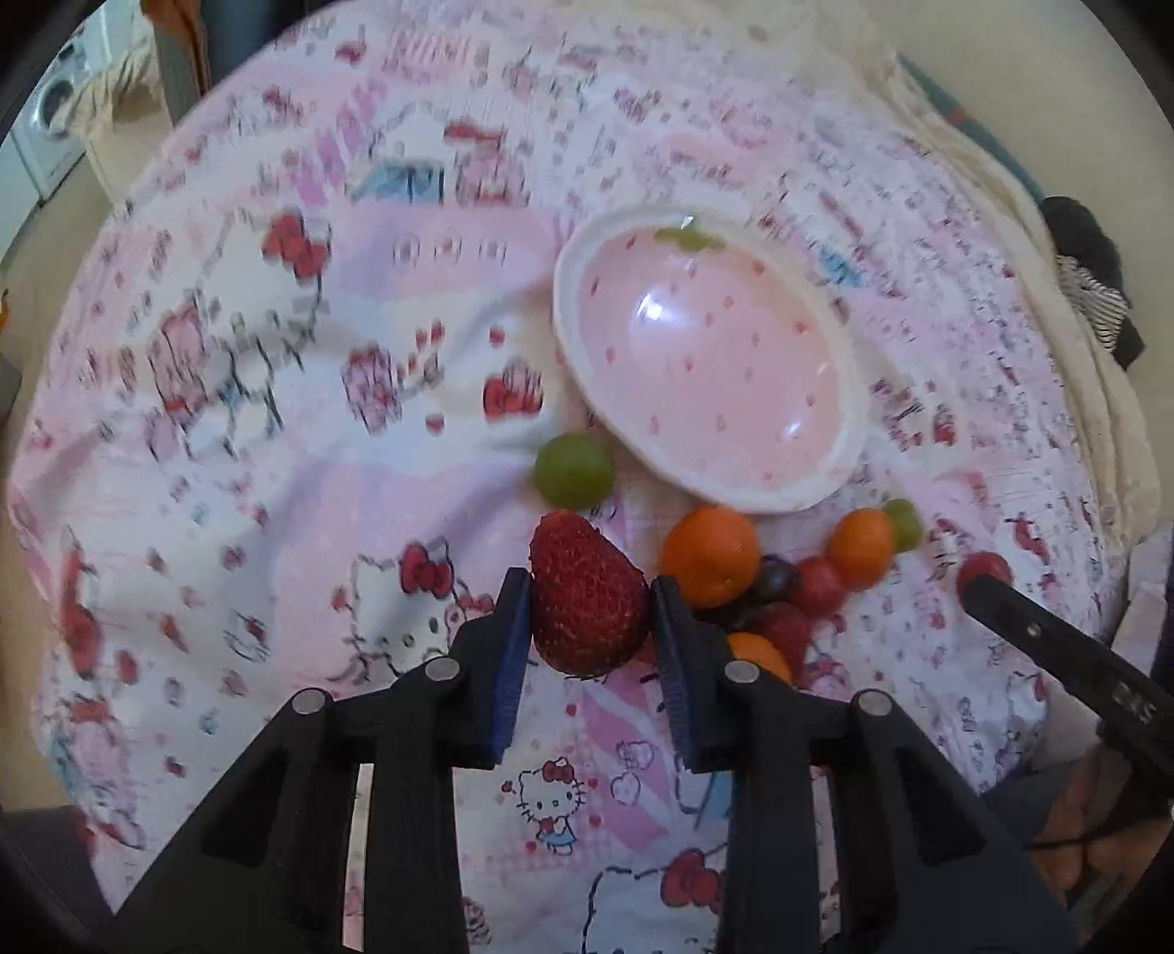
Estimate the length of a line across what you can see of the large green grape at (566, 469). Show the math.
Actual size ≈ 3.3 cm
Opposite edges: (535, 459), (614, 484)
Apparent size = √((614 - 535)² + (484 - 459)²) = 83 px
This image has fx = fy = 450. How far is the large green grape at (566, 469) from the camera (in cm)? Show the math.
Distance = focal length × actual size / apparent size = 450 × 3.3 / 83 = 17.9 cm
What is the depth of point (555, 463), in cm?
17.4
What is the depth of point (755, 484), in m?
0.212
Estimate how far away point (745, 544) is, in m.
0.174
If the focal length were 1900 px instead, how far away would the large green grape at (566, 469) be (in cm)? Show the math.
Distance = focal length × actual size / apparent size = 1900 × 3.3 / 83 = 75.5 cm
